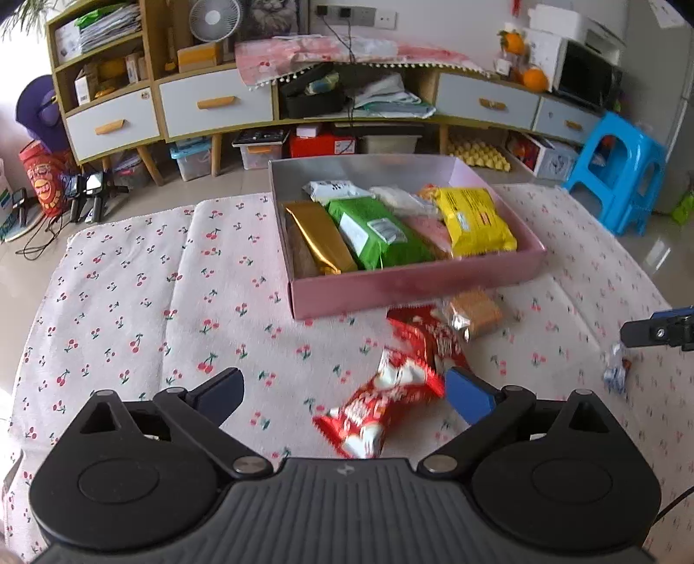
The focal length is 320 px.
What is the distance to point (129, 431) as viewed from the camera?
0.062m

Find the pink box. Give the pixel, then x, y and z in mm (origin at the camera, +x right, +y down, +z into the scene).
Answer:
[412,287], at (55, -6, 256)

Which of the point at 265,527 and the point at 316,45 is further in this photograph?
the point at 316,45

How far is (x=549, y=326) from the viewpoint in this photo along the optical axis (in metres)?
0.265

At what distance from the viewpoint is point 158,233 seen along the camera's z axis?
0.330 metres

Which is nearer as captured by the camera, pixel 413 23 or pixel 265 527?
pixel 265 527

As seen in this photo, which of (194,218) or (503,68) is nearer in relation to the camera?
(194,218)

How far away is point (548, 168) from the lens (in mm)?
1164

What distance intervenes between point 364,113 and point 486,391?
3.440ft

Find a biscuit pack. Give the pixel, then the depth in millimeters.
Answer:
[473,310], 248 millimeters

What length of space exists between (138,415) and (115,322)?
22.3cm

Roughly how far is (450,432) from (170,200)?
110.0 cm

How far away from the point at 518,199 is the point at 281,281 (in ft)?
1.215

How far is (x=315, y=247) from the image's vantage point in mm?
260

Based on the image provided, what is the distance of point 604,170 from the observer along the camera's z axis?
112.0 cm

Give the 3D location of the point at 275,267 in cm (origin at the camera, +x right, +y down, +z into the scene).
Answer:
(-6.3, -2.5, 29.5)

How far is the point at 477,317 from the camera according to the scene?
244 mm

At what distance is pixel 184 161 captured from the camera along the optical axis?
0.986 meters

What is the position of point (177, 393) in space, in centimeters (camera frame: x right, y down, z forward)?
(-5.4, 3.2, 9.2)
